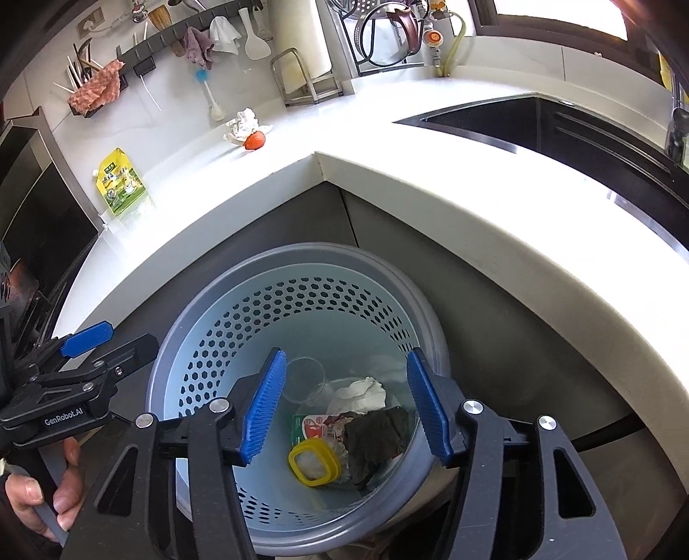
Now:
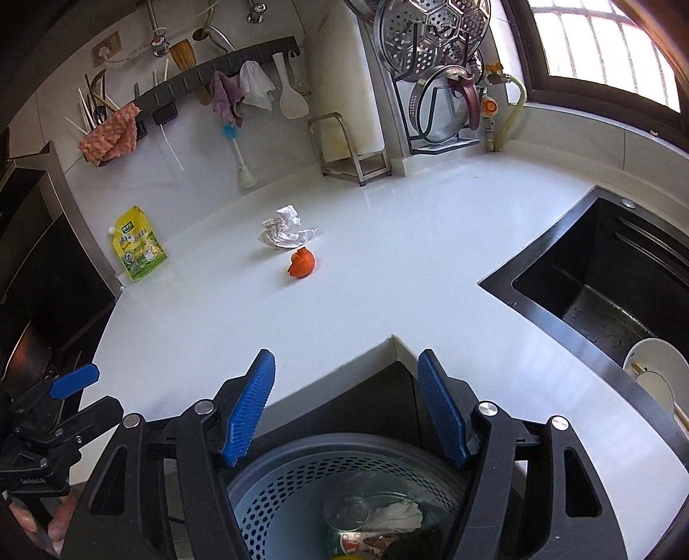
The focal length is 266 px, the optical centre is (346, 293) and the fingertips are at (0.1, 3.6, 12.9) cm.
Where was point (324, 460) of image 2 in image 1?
[279, 285]
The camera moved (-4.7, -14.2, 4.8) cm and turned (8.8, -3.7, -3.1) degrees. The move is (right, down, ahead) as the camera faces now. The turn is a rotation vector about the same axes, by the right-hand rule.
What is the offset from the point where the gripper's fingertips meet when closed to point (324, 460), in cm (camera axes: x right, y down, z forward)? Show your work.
In image 1: (279, 285)
Lens distortion: too large to triangulate
Depth by eye ≈ 24.0 cm
Right of the camera ≈ -2.4 cm
Down from the camera ≈ 17.6 cm
From the fingertips = (right, down, depth) − fingertips = (-2.4, 17.6, 24.0) − (0.1, 3.6, 12.9) = (-2.5, 14.0, 11.1) cm
Would the fingertips close on that exact spot? no
